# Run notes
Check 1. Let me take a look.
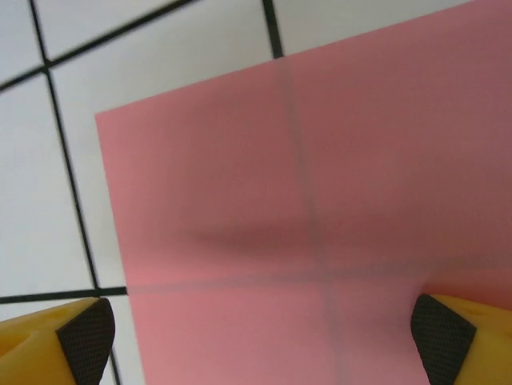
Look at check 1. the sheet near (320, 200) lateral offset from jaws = Right by 1.8 cm.
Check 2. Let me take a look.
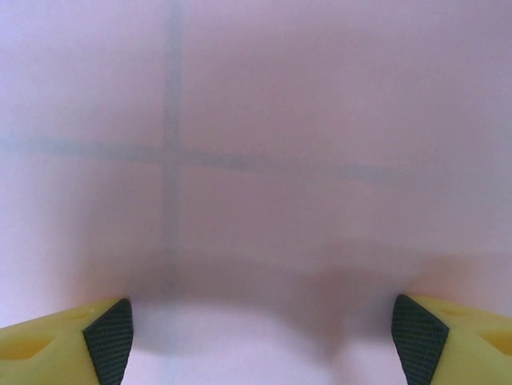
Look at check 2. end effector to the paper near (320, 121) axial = 1.1 cm.
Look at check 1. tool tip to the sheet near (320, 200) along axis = 2.1 cm.
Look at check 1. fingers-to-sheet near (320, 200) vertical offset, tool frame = Up by 2.6 cm.
